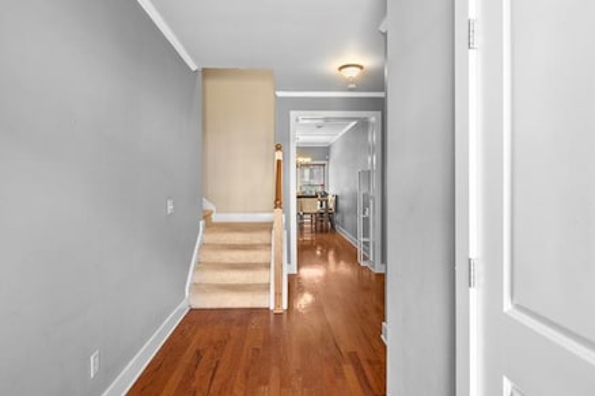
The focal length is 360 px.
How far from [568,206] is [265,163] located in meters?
4.75

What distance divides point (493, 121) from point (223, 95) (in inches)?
190

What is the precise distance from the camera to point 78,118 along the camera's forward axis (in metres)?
1.67

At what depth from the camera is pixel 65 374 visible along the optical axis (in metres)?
1.56

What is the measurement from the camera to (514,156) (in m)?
0.87

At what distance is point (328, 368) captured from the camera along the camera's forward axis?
7.79ft

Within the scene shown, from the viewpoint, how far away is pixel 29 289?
135 cm

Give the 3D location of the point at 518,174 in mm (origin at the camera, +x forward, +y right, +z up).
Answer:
(858, 528, 56)

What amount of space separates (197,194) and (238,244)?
2.45 ft

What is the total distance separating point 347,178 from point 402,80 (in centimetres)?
691

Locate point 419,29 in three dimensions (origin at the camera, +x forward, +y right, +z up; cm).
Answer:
(141, 48, 67)

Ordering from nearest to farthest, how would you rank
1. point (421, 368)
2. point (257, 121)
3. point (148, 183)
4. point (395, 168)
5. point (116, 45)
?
1. point (421, 368)
2. point (395, 168)
3. point (116, 45)
4. point (148, 183)
5. point (257, 121)

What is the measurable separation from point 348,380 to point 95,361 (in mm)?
1453

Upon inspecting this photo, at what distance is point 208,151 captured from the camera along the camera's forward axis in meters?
5.32

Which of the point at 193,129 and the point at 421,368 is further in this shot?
the point at 193,129

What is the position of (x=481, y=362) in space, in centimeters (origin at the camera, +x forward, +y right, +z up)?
(101, 52, -47)

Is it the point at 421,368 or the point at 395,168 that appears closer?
the point at 421,368

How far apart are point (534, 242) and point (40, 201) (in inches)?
66.4

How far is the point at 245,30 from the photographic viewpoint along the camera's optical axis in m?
2.91

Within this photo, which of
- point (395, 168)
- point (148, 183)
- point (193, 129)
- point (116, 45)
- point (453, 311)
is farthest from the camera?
point (193, 129)

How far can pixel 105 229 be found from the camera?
76.0 inches

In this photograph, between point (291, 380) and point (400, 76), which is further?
point (291, 380)

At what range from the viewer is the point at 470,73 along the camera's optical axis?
3.31 ft
